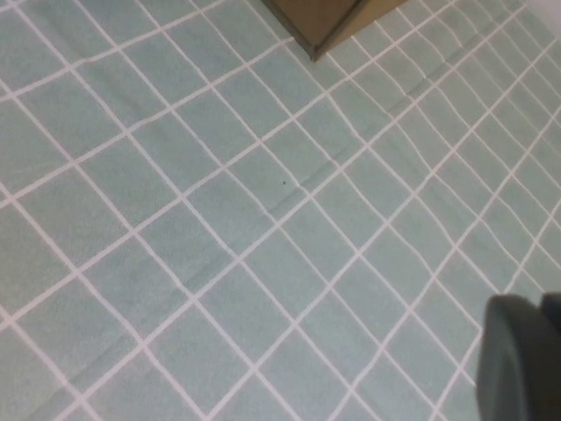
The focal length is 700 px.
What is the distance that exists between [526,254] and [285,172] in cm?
21.4

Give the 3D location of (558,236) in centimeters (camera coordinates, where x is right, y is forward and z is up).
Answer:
(22.3, 57.7, -2.1)

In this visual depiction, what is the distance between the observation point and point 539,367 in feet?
0.280

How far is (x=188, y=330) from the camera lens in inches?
14.09

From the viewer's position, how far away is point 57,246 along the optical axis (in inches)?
13.47

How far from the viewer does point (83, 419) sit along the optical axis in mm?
310

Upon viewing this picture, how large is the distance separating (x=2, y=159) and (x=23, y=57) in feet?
0.223

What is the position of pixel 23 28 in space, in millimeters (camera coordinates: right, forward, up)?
(-143, 394, 102)

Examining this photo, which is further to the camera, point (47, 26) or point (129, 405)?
point (47, 26)

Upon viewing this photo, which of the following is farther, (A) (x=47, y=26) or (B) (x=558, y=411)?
(A) (x=47, y=26)

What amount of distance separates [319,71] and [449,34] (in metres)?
0.184

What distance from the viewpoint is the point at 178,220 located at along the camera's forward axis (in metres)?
0.387

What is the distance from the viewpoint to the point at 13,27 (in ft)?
1.279

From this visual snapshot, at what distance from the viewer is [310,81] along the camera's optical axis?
0.505m

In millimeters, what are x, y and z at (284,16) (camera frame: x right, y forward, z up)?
(3, 513, 140)

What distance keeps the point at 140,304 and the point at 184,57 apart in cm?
17.5

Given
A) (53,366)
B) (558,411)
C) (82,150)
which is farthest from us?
(82,150)

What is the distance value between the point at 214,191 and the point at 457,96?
0.279 meters

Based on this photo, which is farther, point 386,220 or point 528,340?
point 386,220

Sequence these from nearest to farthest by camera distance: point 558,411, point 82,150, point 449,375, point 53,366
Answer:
point 558,411 → point 53,366 → point 82,150 → point 449,375

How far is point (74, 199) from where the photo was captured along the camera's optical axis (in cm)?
35.9

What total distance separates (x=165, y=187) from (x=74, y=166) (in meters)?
0.051

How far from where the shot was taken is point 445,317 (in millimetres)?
462
